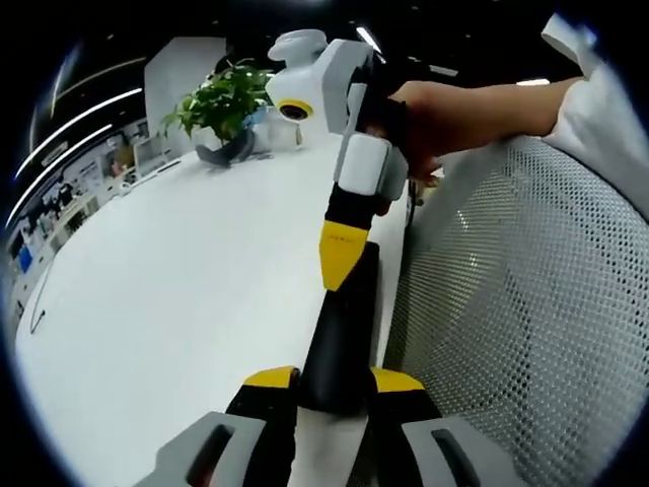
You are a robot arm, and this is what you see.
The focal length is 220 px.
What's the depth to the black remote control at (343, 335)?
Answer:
12.1 cm.
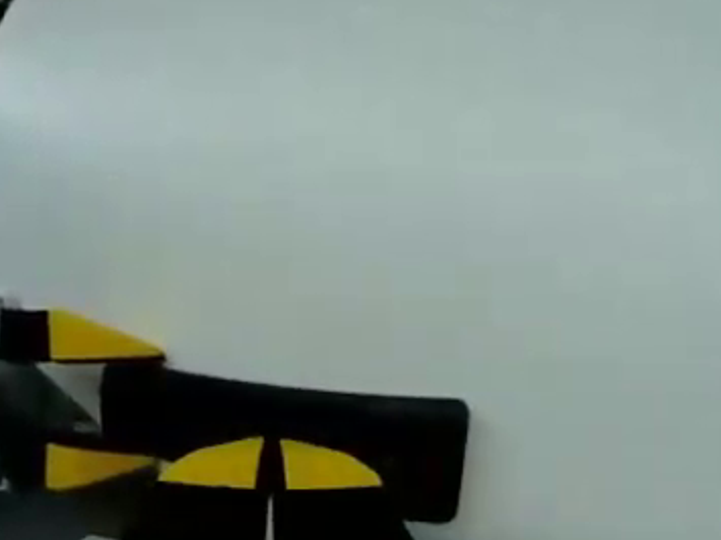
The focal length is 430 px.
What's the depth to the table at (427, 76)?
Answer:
14.7 cm.
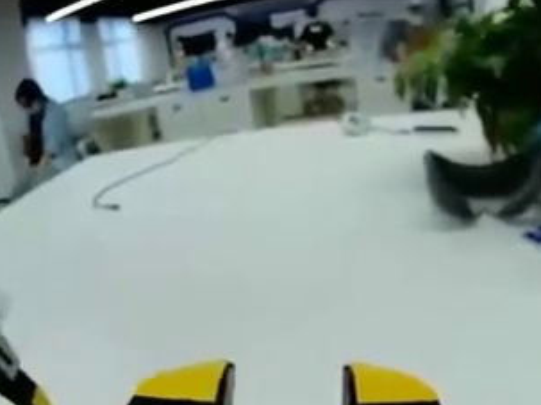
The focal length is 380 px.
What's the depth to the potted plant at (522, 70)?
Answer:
38.8 cm.
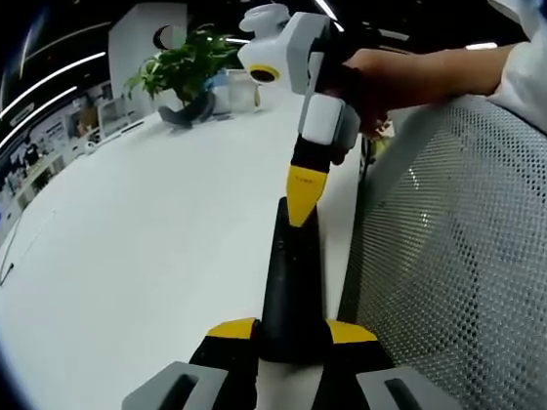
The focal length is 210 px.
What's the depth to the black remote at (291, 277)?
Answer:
12.8 cm.
